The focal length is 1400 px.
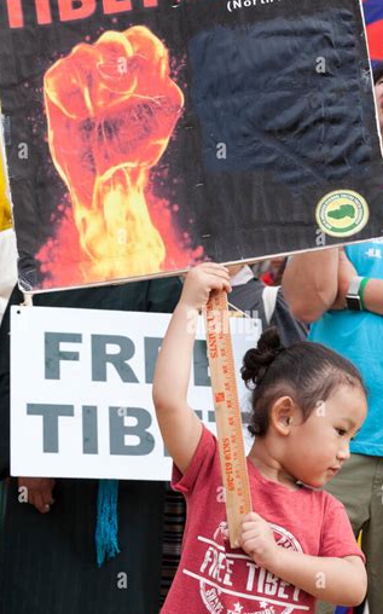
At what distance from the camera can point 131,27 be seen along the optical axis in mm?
3475

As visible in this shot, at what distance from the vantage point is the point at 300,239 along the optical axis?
128 inches

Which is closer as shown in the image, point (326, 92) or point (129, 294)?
point (326, 92)

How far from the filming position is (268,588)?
2959 mm

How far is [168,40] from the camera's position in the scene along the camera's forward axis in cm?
344

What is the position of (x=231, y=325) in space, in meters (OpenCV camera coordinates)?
(0.12, 0.05, 4.09)

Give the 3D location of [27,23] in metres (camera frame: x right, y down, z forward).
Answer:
(-0.40, -0.70, 3.47)

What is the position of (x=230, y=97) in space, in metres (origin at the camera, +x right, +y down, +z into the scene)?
(0.09, -0.51, 3.39)

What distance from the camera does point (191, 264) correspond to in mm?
3281

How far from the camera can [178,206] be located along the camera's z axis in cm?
332

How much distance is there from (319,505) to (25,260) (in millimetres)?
946

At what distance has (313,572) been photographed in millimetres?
2919

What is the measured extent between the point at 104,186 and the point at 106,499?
1.13 m

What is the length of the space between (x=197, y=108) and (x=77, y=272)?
0.49m

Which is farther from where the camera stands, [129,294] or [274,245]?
[129,294]

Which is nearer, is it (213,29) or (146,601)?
(213,29)

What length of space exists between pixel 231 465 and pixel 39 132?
1.04 meters

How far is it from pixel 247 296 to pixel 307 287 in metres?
0.42

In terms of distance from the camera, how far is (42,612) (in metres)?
4.06

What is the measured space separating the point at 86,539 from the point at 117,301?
2.38 ft

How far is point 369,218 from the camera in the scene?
3243 mm
